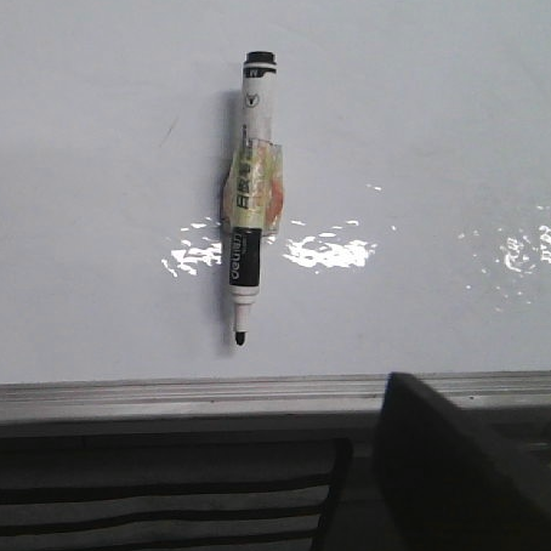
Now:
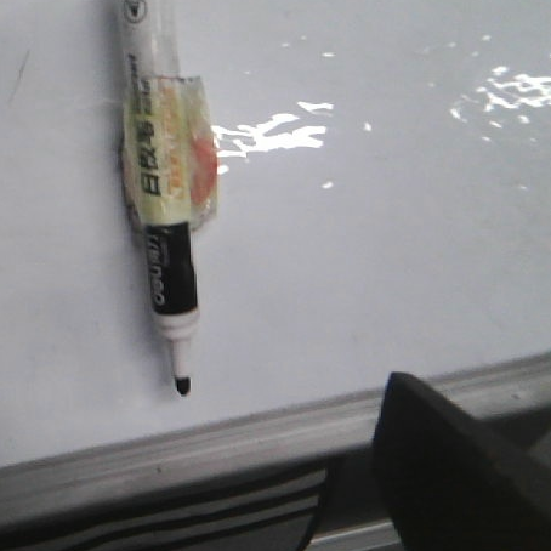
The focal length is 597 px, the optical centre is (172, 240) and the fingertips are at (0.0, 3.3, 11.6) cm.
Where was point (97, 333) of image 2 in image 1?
[186, 300]
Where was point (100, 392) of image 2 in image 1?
[180, 340]
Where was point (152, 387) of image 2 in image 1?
[215, 344]
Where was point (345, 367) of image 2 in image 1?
[350, 354]
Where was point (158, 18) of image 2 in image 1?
[264, 107]
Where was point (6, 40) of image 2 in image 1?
[165, 110]
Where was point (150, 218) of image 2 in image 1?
[238, 222]
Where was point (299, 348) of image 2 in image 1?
[320, 335]
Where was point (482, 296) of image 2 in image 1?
[453, 322]
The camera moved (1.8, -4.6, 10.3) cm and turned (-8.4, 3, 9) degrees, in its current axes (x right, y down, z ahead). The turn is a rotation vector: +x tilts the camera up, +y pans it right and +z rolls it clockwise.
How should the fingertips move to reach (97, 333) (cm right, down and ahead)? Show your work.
Match in image 1: (186, 300)
Lens distortion: small
Without the rotation = (186, 300) rotated by (8.4, -3, -9) degrees = (157, 212)
Shift in y = 212 - 333 = -121 px
Pixels from centre = 212 - 240 = -28 px
Depth = (focal length * move down - pixels from centre * move ahead) / shift = (597 * (-4.6) - (-28) * 10.3) / (-121) = (-2746.2 - (-288.4)) / (-121) = -2457.8 / (-121) = 20.3 cm
Right of the camera = (x - centre x) * depth / focal length = (97 - 172) * 20.3 / 597 = -2.6 cm
Down from the camera = (y - centre y) * depth / focal length = (333 - 240) * 20.3 / 597 = 3.2 cm
From the fingertips = (right, down, depth) - fingertips = (-2.6, 3.2, 20.3) - (0.0, 3.3, 11.6) = (-2.6, -0.1, 8.7) cm
Would closing now pinch that exact spot? no
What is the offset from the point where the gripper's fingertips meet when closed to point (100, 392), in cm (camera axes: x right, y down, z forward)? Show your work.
Match in image 1: (180, 340)
Lens distortion: small
Without the rotation = (180, 340) rotated by (8.4, -3, -9) degrees = (157, 252)
Shift in y = 252 - 392 = -140 px
Pixels from centre = 252 - 240 = 12 px
Depth = (focal length * move down - pixels from centre * move ahead) / shift = (597 * (-4.6) - 12 * 10.3) / (-140) = (-2746.2 - 123.6) / (-140) = -2869.8 / (-140) = 20.5 cm
Right of the camera = (x - centre x) * depth / focal length = (100 - 172) * 20.5 / 597 = -2.5 cm
Down from the camera = (y - centre y) * depth / focal length = (392 - 240) * 20.5 / 597 = 5.2 cm
From the fingertips = (right, down, depth) - fingertips = (-2.5, 5.2, 20.5) - (0.0, 3.3, 11.6) = (-2.5, 1.9, 8.9) cm
Would closing now pinch that exact spot? no
